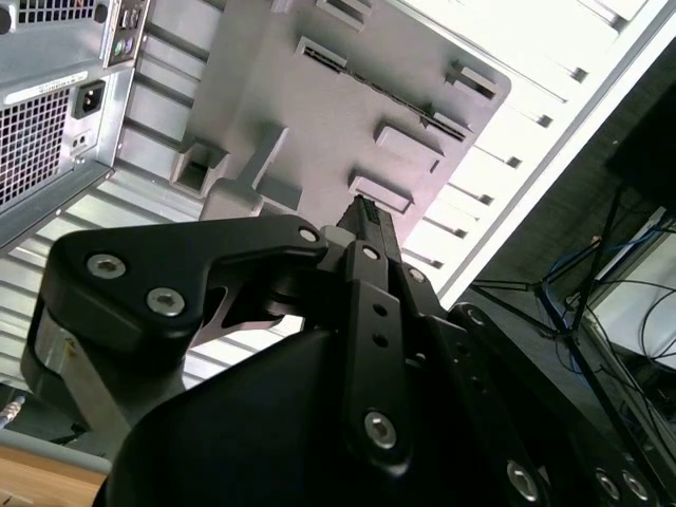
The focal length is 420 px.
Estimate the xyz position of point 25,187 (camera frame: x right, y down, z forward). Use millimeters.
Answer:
(-211, -42, 280)

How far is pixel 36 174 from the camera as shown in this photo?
28.2cm

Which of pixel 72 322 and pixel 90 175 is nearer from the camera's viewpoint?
pixel 72 322

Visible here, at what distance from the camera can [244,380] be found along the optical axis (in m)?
0.070

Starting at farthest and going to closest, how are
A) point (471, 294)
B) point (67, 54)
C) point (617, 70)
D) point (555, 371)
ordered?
point (555, 371), point (471, 294), point (617, 70), point (67, 54)

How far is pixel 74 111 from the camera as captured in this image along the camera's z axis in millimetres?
294

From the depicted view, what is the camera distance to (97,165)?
0.357m

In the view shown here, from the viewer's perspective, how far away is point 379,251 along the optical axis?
0.126 metres

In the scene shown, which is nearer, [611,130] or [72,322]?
[72,322]

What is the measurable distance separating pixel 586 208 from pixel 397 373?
138.6 cm

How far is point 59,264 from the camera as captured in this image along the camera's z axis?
0.235ft

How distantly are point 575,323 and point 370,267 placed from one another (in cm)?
116.1

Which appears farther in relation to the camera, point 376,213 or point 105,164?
point 105,164

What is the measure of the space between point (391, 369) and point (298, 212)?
12.26 inches

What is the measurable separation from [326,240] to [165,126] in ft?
0.961

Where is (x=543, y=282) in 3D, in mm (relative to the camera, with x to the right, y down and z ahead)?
(630, 99, 1269)

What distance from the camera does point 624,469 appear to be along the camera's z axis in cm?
8.5

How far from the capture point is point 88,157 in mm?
345

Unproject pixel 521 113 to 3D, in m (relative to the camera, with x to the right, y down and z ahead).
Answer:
(0.149, -0.110, 0.336)

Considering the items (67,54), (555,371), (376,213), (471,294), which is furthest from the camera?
(555,371)

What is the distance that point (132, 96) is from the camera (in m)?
0.341

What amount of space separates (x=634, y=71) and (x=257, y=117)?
0.962 ft

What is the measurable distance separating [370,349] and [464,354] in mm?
26
